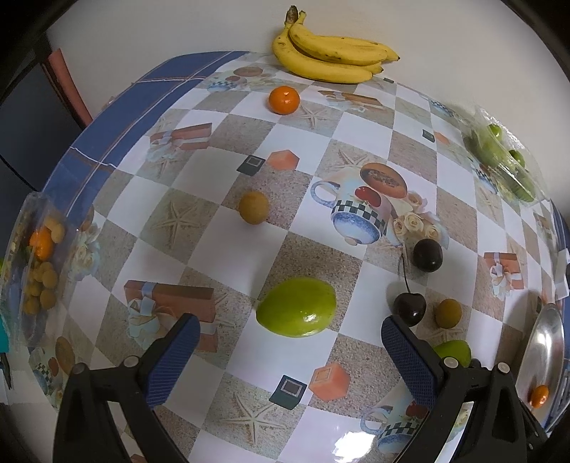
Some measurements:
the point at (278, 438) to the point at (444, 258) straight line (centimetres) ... 21
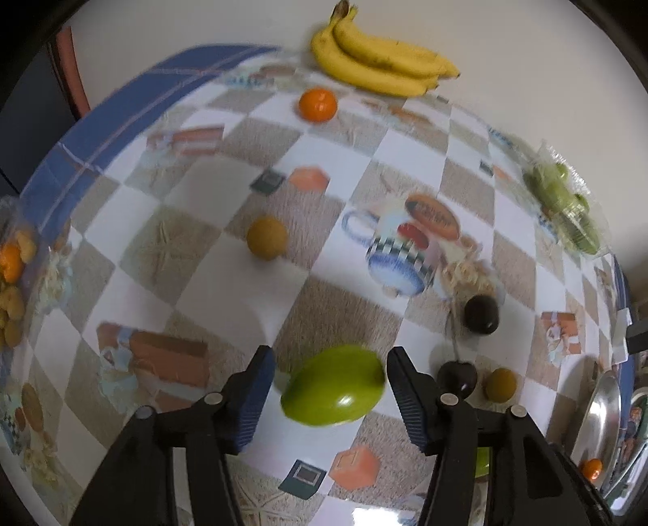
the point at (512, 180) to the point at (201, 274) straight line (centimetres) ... 36
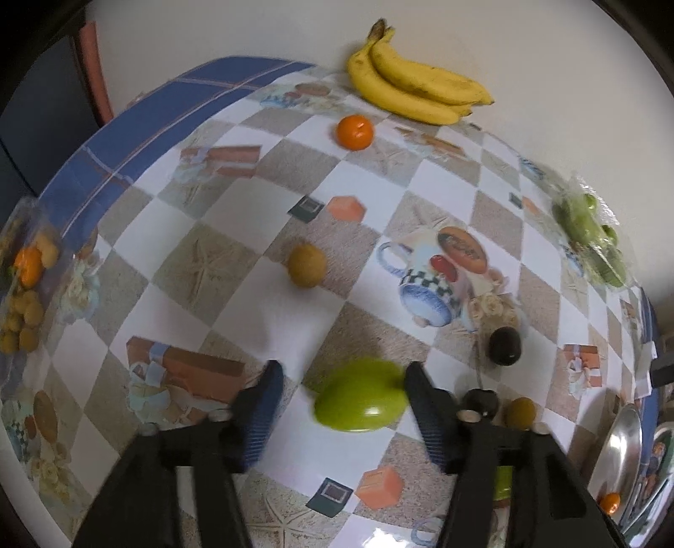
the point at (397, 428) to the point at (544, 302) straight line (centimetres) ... 19
